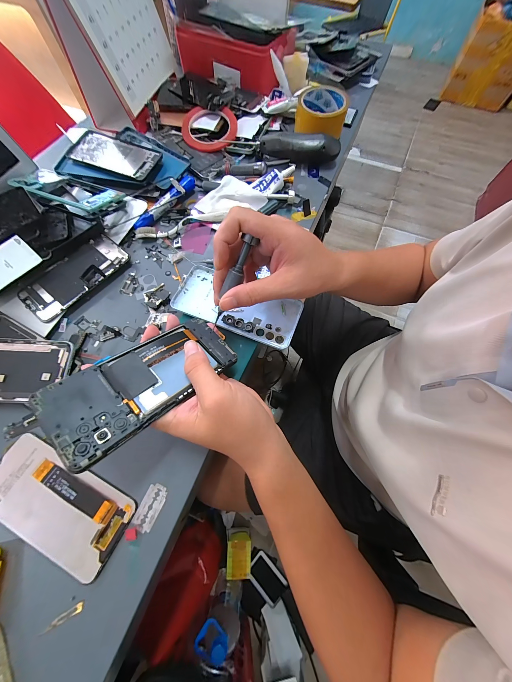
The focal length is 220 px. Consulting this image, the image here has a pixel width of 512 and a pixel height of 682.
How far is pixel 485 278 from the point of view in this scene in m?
0.22

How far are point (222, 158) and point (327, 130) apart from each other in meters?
0.24

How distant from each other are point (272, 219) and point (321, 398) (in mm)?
473

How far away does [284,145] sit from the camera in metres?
0.40

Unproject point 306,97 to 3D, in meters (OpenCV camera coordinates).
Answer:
(0.096, -0.466, 0.427)

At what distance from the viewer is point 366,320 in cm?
55.2

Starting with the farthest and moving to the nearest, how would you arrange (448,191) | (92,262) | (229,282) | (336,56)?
(448,191) → (336,56) → (92,262) → (229,282)

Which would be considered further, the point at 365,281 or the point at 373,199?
the point at 373,199

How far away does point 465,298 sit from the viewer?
0.23 m

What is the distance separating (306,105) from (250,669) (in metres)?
1.34

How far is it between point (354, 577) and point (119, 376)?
0.28m

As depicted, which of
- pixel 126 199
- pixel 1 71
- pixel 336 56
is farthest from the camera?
pixel 1 71

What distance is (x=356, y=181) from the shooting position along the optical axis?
1449 millimetres

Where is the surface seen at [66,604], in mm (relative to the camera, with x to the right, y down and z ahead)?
(-173, 241, 204)

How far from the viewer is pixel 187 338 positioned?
0.770 feet

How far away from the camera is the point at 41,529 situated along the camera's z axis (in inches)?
8.60

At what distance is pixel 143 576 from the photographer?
0.697 ft

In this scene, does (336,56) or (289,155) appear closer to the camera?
(289,155)

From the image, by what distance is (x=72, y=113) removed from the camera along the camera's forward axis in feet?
5.30

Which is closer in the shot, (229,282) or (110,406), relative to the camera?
(110,406)

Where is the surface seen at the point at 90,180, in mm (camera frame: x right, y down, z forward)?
(-282, -274, 381)

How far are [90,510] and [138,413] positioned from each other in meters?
0.14

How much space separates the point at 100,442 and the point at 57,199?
0.38 m
